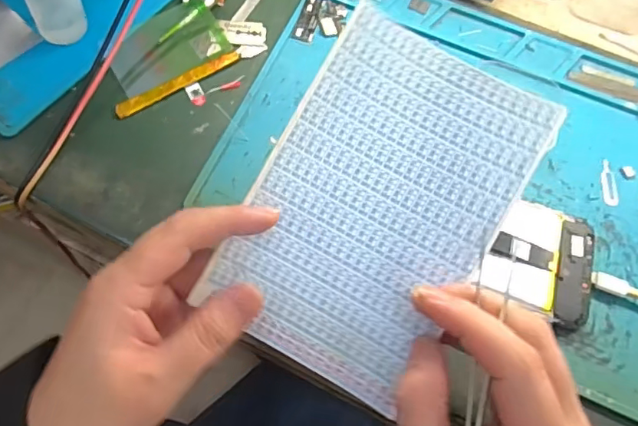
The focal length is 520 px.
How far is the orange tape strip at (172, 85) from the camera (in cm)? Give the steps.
Endpoints: (115, 114), (238, 52)
Actual span ≈ 9.8 cm
Span in the image = sqrt((238 - 115)^2 + (114 - 52)^2) = 138 px
Depth = focal length * actual span / span in the image = 520 * 9.8 / 138 = 36.9 cm
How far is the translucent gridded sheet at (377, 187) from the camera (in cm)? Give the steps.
Endpoints: (463, 59), (288, 359)
Actual span ≈ 16.9 cm
Span in the image = sqrt((463 - 288)^2 + (359 - 59)^2) = 347 px
Depth = focal length * actual span / span in the image = 520 * 16.9 / 347 = 25.3 cm
